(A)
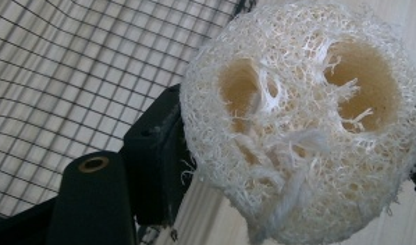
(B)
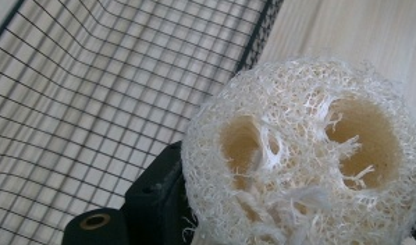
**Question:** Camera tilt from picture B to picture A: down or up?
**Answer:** down

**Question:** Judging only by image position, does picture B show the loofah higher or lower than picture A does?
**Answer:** lower

